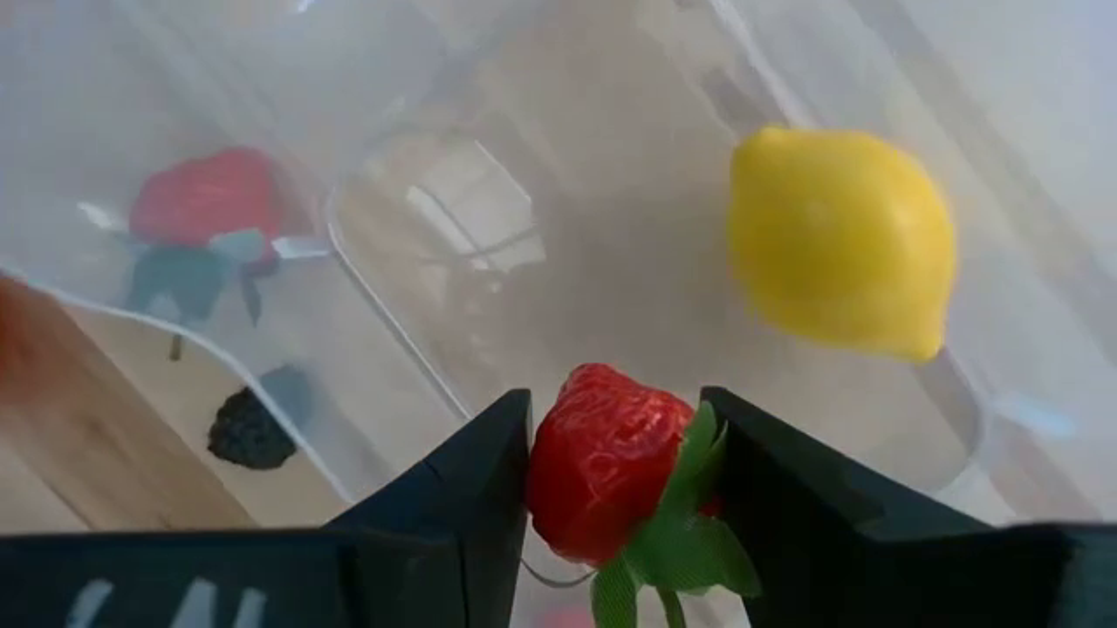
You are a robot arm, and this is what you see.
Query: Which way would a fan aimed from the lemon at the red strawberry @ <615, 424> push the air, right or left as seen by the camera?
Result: left
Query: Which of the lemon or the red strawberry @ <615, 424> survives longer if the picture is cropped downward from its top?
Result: the red strawberry
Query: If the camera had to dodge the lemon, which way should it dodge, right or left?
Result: left
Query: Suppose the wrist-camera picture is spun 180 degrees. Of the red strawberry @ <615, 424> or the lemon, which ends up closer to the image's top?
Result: the red strawberry
